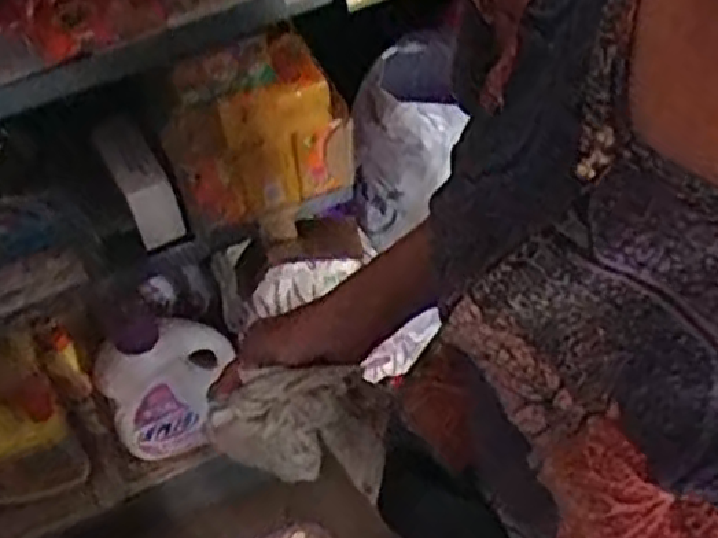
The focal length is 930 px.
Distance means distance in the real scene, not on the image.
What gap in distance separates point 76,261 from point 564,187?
2.806 feet

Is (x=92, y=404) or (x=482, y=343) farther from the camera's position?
(x=92, y=404)

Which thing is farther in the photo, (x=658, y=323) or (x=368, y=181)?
(x=368, y=181)

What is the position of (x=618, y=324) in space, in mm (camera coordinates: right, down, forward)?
(81, 17, 293)

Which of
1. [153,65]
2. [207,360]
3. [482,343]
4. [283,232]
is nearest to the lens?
[482,343]

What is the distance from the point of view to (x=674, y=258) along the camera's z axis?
0.842ft

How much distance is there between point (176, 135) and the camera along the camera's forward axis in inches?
39.41

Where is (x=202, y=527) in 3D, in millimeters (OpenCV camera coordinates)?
(-244, 403, 1440)

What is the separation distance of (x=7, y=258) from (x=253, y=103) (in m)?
0.338

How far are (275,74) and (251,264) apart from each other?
26.0 cm

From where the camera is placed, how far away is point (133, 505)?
136.2 cm

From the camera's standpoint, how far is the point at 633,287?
27.6cm

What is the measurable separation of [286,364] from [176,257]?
563 millimetres

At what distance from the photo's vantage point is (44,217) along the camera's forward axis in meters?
0.984

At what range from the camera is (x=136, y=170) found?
1.049 metres

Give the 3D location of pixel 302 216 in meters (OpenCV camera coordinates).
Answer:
(-0.071, -0.066, 1.162)

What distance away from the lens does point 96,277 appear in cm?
110.5

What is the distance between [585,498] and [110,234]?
0.869 metres

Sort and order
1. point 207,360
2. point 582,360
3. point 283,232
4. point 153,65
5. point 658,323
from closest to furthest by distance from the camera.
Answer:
point 658,323 < point 582,360 < point 153,65 < point 283,232 < point 207,360

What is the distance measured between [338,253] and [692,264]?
0.982 metres

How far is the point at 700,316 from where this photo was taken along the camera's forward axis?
259 millimetres

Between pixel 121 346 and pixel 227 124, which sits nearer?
pixel 227 124

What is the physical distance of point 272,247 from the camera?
1.173 m
